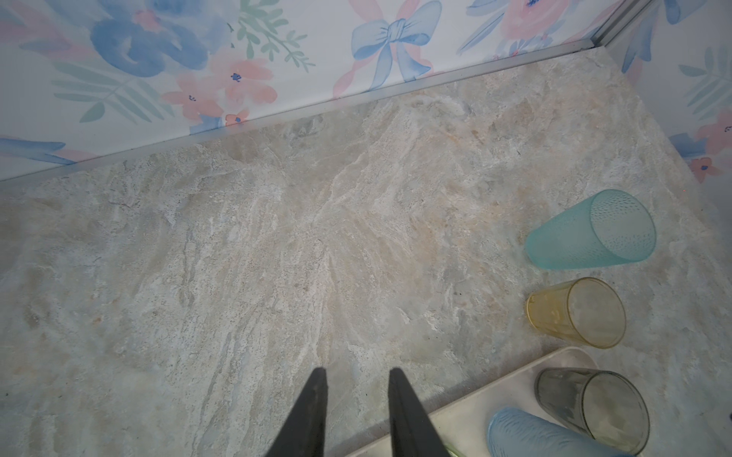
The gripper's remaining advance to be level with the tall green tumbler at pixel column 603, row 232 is 19cm.
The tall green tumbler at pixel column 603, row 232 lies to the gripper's right.
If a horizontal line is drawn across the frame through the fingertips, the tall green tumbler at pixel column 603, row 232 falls above it.
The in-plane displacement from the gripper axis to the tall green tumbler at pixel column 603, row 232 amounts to 27cm right and 4cm down.
